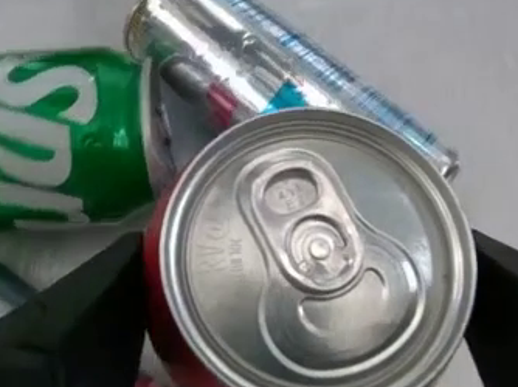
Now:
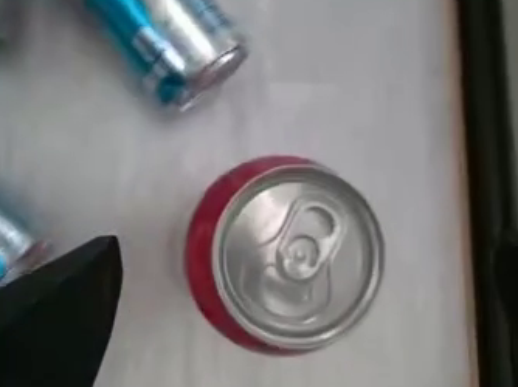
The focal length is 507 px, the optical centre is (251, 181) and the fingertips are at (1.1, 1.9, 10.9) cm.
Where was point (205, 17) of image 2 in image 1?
[408, 132]
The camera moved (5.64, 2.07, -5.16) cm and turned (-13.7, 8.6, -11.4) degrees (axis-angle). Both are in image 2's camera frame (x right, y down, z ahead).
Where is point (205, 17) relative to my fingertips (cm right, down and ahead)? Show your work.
Same point in image 1: (408, 132)
Lens distortion: small
Without the rotation = (408, 132) rotated by (13.7, -8.6, 11.4) degrees = (352, 35)
Shift in x = 352 - 205 = 147 px
Pixels from centre = 352 - 251 = 101 px
Depth = (focal length × move right - pixels from centre × move ahead) / shift = (507 × 5.64 - 101 × (-5.16)) / 147 = (2859.48 - (-521.16)) / 147 = 3380.64 / 147 = 23.0 cm
Right of the camera = (x - centre x) × depth / focal length = (205 - 251) × 23.0 / 507 = -2.1 cm
Down from the camera = (y - centre y) × depth / focal length = (17 - 181) × 23.0 / 507 = -7.4 cm
Offset = (right, down, depth) - fingertips = (-2.1, -7.4, 23.0) - (1.1, 1.9, 10.9) = (-3.2, -9.3, 12.1) cm
Between the fingers? no
